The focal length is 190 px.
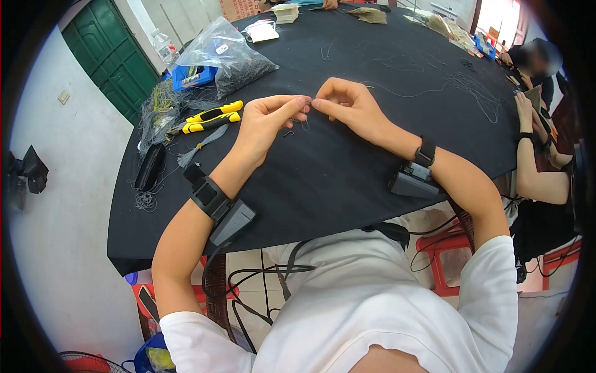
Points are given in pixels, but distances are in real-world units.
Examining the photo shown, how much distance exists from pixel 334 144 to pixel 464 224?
1.010 feet

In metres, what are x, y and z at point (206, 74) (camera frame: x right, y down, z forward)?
(-0.233, -0.287, 0.380)

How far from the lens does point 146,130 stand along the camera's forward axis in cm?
35.4

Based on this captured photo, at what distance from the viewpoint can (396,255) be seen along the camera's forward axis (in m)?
0.34

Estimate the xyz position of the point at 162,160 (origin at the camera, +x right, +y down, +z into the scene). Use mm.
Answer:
(-294, -59, 334)

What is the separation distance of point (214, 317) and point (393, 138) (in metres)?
0.40

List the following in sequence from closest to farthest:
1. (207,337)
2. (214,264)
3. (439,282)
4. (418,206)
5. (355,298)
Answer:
(207,337), (355,298), (418,206), (214,264), (439,282)

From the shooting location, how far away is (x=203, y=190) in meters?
0.21

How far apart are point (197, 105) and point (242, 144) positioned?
27.3 centimetres

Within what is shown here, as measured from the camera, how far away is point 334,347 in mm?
141

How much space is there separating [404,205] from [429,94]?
29.1 centimetres

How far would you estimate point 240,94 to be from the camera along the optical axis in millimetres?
371

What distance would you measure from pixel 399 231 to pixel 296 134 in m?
0.31

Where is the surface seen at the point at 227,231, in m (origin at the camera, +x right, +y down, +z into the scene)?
(-0.087, 0.055, 0.219)

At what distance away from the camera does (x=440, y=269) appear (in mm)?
664

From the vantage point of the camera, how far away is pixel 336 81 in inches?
8.56

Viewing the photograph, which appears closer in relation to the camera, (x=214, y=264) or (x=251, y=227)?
(x=251, y=227)

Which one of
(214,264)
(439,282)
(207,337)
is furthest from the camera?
(439,282)

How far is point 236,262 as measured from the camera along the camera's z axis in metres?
1.03

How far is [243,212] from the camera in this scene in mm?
225

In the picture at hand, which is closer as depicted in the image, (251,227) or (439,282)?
(251,227)

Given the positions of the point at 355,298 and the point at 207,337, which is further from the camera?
the point at 355,298

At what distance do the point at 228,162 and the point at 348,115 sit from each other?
0.521ft
